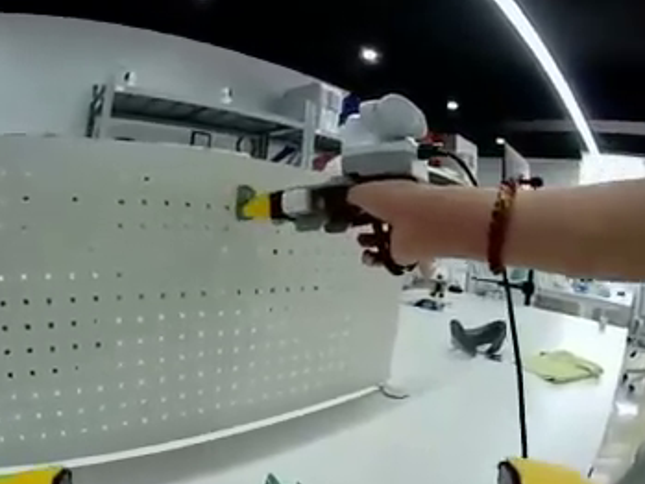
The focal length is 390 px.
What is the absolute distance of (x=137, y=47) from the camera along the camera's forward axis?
2.50 metres

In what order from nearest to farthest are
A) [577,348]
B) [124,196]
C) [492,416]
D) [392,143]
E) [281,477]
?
[392,143], [124,196], [281,477], [492,416], [577,348]

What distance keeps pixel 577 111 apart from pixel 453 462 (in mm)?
4320

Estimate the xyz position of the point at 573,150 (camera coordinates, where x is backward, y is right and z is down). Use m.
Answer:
(-4.800, 3.716, -1.440)

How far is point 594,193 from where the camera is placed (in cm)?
22.0

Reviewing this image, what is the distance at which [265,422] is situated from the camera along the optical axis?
0.53 m

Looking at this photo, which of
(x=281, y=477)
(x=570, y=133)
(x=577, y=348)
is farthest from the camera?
(x=570, y=133)

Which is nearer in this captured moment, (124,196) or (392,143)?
(392,143)

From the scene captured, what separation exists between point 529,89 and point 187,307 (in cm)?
494.0

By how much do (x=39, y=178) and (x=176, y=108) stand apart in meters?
2.34

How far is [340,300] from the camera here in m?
0.61

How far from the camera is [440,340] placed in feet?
3.59

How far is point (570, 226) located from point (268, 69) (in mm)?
3586

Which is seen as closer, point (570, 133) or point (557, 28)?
point (557, 28)

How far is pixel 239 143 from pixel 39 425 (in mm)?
3116

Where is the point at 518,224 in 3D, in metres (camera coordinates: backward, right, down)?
(-0.242, 0.133, -0.015)

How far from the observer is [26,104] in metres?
1.97

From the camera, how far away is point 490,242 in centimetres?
25.3

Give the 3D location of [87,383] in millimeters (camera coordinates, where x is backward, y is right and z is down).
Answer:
(-350, -254, 150)

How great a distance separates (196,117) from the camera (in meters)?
2.62

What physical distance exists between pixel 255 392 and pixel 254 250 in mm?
200

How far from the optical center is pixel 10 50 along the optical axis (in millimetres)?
1820

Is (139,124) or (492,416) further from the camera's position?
(139,124)
